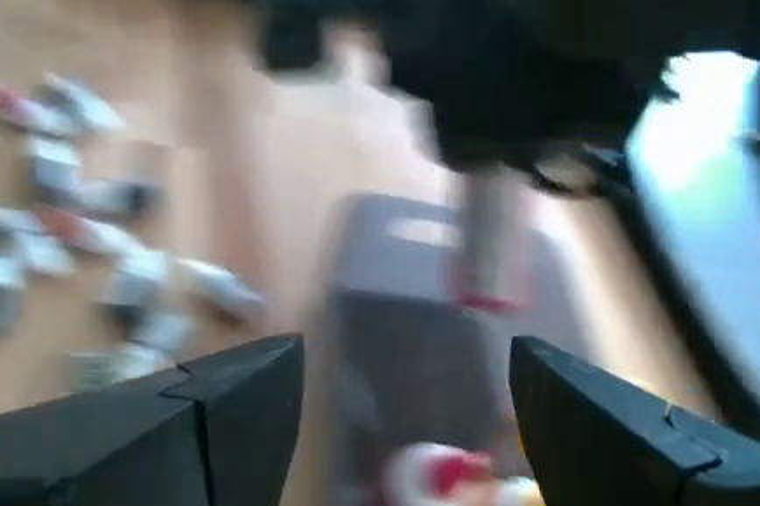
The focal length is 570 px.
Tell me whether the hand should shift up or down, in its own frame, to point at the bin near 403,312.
down
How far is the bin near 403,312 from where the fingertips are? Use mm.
263 mm
